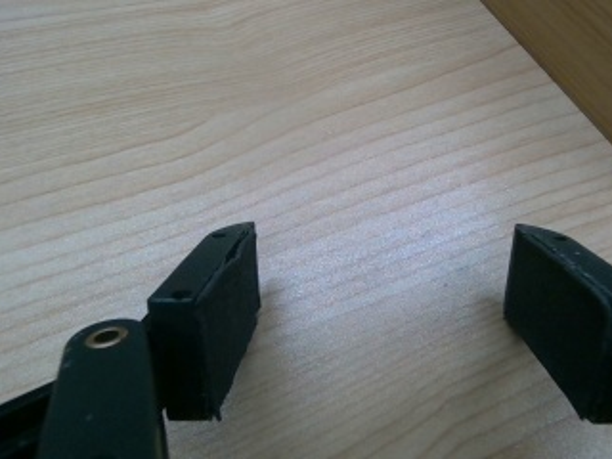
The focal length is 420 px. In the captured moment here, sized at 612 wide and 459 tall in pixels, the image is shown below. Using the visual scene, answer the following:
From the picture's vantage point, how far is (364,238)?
0.378 feet

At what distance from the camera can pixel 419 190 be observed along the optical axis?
12.2 centimetres

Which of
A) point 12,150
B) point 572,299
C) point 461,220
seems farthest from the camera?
point 12,150

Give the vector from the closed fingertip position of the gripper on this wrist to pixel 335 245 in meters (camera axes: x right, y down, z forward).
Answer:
(-0.011, -0.003, 0.003)

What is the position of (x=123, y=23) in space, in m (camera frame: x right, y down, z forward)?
(-0.073, -0.082, 0.172)

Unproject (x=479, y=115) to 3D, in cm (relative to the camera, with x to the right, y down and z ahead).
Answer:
(5.8, -3.8, 13.5)

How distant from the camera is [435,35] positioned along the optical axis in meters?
0.158

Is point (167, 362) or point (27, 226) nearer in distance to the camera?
point (167, 362)

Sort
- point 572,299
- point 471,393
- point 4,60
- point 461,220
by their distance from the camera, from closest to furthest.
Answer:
point 572,299 < point 471,393 < point 461,220 < point 4,60

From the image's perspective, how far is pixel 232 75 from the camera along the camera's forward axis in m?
0.153

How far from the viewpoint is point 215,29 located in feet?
0.548

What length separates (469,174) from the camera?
0.123 meters

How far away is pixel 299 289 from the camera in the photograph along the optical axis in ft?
0.359

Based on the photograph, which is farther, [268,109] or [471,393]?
[268,109]

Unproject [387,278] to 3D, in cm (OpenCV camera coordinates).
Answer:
(2.2, 1.3, 10.9)

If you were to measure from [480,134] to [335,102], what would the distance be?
5.0 cm

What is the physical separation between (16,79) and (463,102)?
16.0cm

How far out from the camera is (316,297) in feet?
0.354

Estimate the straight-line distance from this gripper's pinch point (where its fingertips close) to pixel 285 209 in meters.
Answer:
0.030

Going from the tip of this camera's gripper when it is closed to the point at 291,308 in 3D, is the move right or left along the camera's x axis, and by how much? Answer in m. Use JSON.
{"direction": "left", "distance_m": 0.023}

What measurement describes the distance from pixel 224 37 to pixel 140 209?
0.081 metres

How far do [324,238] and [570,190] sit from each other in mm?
76

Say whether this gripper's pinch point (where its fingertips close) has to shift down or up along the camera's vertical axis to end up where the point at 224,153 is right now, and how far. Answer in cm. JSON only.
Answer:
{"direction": "up", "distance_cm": 3.1}

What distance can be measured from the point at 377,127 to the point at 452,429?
0.091m

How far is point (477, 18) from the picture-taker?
0.162m

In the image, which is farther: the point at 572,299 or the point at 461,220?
the point at 461,220

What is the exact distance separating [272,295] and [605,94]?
0.394 ft
